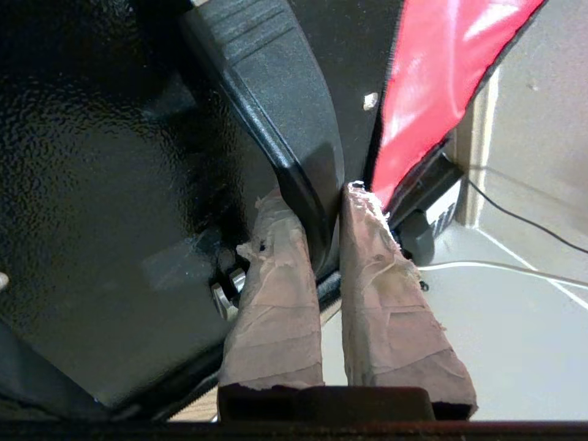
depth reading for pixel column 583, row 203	45.9 cm
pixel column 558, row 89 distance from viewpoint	36.2 cm
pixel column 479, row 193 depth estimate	59.0 cm
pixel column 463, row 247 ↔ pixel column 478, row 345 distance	19.3 cm
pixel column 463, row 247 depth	80.6 cm
